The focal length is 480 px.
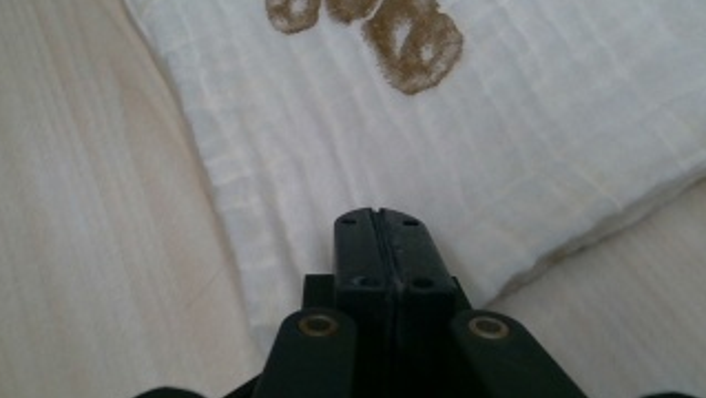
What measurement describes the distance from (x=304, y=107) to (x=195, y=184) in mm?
36

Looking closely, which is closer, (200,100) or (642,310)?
(642,310)

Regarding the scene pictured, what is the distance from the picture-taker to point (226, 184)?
0.411 feet

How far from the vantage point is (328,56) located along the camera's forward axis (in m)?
0.137

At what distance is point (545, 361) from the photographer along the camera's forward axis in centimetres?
6.3

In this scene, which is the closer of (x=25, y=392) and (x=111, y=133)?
(x=25, y=392)

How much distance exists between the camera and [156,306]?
115 mm

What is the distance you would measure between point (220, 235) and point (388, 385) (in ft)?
0.203

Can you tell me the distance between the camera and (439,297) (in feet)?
0.237

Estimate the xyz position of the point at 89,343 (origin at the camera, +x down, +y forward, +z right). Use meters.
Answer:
(0.035, 0.113, -0.064)

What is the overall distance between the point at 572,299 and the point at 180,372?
0.298ft

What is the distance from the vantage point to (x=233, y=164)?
5.00 inches

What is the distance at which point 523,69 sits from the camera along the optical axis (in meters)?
0.131

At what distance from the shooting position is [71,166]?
131mm

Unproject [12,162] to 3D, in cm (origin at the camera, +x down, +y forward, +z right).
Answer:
(-1.1, 13.3, -9.9)

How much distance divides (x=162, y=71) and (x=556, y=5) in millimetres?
114

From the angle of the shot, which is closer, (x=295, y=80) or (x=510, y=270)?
(x=510, y=270)

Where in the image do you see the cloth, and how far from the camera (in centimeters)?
[543,89], 12.8 centimeters
